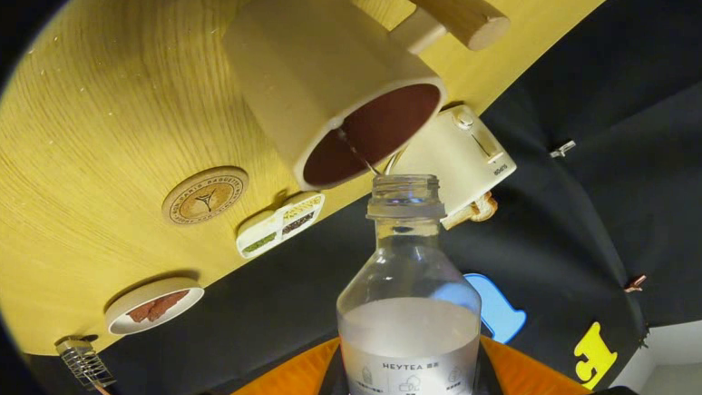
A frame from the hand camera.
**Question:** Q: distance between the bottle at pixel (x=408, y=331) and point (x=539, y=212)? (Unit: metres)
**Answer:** 1.040 metres

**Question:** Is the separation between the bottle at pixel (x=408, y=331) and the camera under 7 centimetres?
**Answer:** no

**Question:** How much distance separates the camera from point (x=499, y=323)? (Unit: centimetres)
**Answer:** 72.9 centimetres

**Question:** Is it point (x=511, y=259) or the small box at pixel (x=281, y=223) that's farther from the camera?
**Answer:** point (x=511, y=259)

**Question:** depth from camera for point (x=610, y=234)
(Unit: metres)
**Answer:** 0.926 metres

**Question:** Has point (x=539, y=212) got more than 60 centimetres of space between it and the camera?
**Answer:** yes

